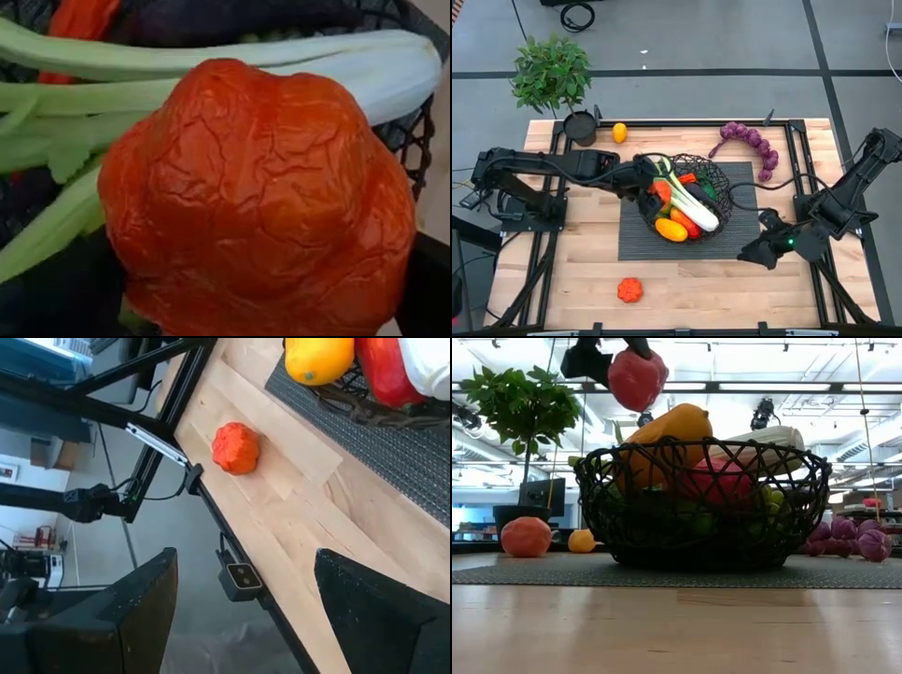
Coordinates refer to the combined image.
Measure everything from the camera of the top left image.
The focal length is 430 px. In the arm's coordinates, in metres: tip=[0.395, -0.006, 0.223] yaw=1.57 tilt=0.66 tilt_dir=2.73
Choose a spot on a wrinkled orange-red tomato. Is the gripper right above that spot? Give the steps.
Wrinkled orange-red tomato: pixel (257, 217)
Where the gripper would land: (259, 249)
Offset right in the picture ≈ -0.014 m
Offset up in the picture ≈ 0.003 m
Picture right, in the arm's axes = (cos(yaw), sin(yaw)) = (cos(1.57), sin(1.57)) = (0.001, 1.000)
Picture up, in the arm's axes = (-sin(yaw), cos(yaw)) = (-1.000, 0.001)
Move = offset right * picture right + offset up * picture up = -0.014 * (0.001, 1.000) + 0.003 * (-1.000, 0.001) = (-0.003, -0.014) m
Target = tip + move = (0.395, -0.006) + (-0.003, -0.014) = (0.392, -0.020) m
Distance to move = sqrt((-0.003)^2 + (-0.014)^2) = 0.014 m
Lined up (within 0.02 m)? 0.014 < 0.02, so yes
